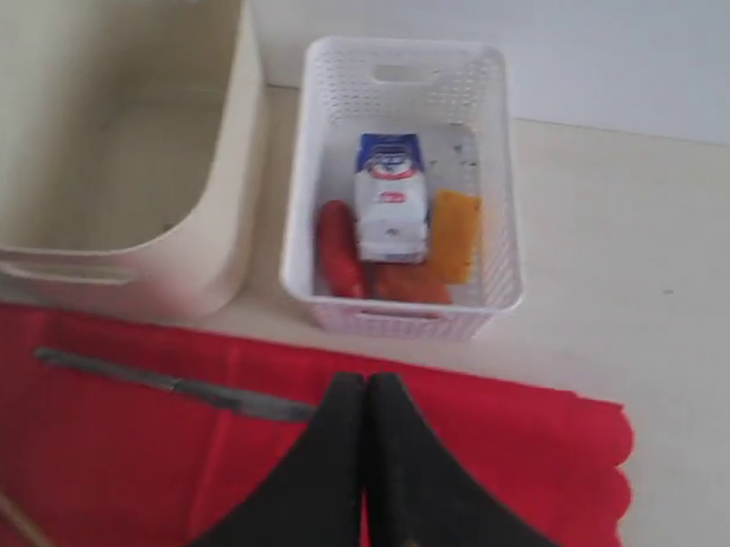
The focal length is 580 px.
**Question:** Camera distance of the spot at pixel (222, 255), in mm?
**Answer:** 377

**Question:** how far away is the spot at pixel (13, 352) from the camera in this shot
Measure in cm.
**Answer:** 42

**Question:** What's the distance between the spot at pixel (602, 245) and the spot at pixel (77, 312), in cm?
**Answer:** 40

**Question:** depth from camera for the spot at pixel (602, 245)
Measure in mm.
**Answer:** 459

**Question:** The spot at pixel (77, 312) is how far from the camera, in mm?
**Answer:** 431

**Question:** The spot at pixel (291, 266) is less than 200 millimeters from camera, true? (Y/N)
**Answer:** N

